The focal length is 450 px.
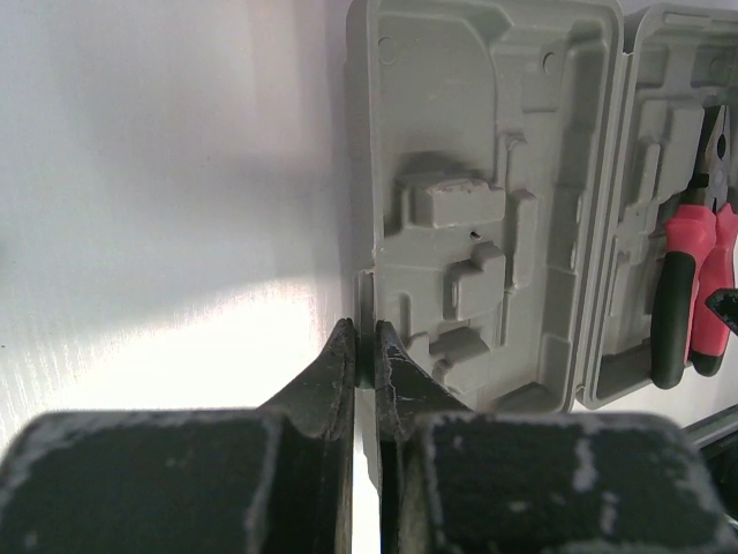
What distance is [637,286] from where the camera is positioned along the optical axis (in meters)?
0.264

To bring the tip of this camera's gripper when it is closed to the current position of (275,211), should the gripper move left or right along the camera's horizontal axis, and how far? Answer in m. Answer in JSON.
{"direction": "left", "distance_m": 0.033}

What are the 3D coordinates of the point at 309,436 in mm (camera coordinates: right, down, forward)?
(-6, 15, 41)

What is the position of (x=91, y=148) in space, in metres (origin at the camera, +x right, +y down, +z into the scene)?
(-0.083, -0.038, 0.132)

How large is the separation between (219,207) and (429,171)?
0.258 ft

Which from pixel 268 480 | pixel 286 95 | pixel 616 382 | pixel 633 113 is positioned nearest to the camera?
pixel 268 480

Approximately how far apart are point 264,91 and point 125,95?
0.042m

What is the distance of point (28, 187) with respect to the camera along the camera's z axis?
128mm

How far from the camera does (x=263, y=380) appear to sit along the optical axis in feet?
0.592

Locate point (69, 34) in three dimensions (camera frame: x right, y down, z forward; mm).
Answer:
(-83, -67, 122)

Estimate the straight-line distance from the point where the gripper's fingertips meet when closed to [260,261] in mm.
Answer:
49

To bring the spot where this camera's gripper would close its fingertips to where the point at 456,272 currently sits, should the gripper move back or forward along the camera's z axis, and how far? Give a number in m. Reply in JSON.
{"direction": "forward", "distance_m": 0.031}

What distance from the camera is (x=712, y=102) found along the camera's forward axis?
0.239 m

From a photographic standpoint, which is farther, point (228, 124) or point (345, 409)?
point (228, 124)

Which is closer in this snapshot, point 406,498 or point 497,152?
point 406,498

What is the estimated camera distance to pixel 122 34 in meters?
0.127

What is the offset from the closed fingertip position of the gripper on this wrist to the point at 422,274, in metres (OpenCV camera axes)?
(0.022, -0.020, 0.029)

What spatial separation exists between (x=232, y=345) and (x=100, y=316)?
0.148 feet

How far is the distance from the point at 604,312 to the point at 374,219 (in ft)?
0.512

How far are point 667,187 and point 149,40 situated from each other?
0.244m

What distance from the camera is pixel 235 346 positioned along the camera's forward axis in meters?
0.171

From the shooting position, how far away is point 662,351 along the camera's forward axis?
0.851ft

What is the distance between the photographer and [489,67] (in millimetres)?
173

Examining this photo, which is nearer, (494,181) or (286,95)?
(286,95)

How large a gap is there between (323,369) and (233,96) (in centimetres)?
9.7

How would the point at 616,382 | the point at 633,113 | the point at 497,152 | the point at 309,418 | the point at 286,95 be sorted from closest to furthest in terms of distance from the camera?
the point at 309,418
the point at 286,95
the point at 497,152
the point at 633,113
the point at 616,382

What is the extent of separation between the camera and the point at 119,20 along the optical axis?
0.126 metres
